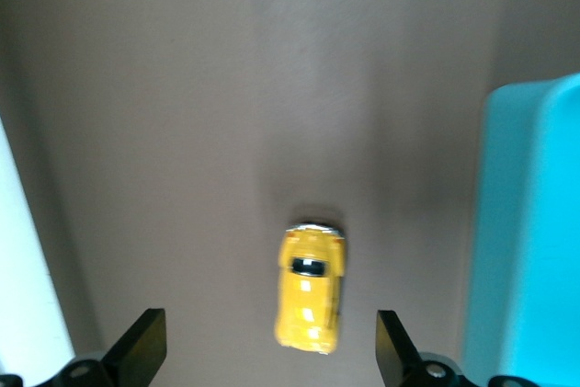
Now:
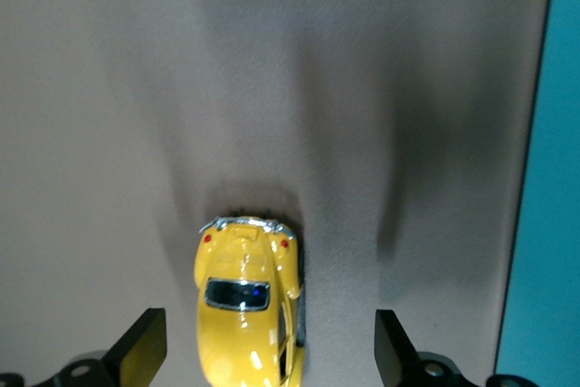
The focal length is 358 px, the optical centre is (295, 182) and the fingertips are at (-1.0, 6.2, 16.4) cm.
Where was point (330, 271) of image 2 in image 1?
[361, 264]
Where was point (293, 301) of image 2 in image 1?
[339, 278]
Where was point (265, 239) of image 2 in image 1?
[327, 237]
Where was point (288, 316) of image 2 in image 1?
[336, 286]
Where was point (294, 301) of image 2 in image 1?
[340, 277]
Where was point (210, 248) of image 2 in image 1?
[294, 240]
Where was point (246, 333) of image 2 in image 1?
[312, 289]
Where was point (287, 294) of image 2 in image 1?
[336, 272]
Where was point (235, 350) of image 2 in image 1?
[305, 300]
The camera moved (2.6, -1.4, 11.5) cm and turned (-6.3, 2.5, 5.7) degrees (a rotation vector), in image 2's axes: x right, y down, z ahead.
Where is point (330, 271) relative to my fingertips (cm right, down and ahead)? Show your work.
Same point in image 1: (361, 264)
Lens distortion: small
Corrected for the turn = (361, 264) rotated by (6.3, -2.5, -5.7) degrees = (350, 217)
Parallax in y = 217 - 271 = -54 px
Pixels from centre = 217 - 182 = 35 px
Depth = (focal length × move down - pixels from centre × move ahead) / parallax = (358 × (-1.4) - 35 × 11.5) / (-54) = (-501.2 - 402.5) / (-54) = -903.7 / (-54) = 16.7 cm
Right of the camera = (x - centre x) × depth / focal length = (330 - 295) × 16.7 / 358 = 1.6 cm
Down from the camera = (y - centre y) × depth / focal length = (271 - 182) × 16.7 / 358 = 4.2 cm
Offset = (right, down, depth) - fingertips = (1.6, 4.2, 16.7) - (-1.0, 6.2, 16.4) = (2.6, -2.0, 0.3) cm
Would closing now pinch that exact spot? no
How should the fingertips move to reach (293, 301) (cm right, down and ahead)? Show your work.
Same point in image 1: (339, 278)
Lens distortion: small
Corrected for the turn = (339, 278) rotated by (6.3, -2.5, -5.7) degrees = (330, 233)
Parallax in y = 233 - 301 = -68 px
Pixels from centre = 233 - 182 = 51 px
Depth = (focal length × move down - pixels from centre × move ahead) / parallax = (358 × (-1.4) - 51 × 11.5) / (-68) = (-501.2 - 586.5) / (-68) = -1087.7 / (-68) = 16.0 cm
Right of the camera = (x - centre x) × depth / focal length = (293 - 295) × 16.0 / 358 = -0.1 cm
Down from the camera = (y - centre y) × depth / focal length = (301 - 182) × 16.0 / 358 = 5.3 cm
Offset = (right, down, depth) - fingertips = (-0.1, 5.3, 16.0) - (-1.0, 6.2, 16.4) = (0.9, -0.9, -0.4) cm
Would closing now pinch that exact spot? yes
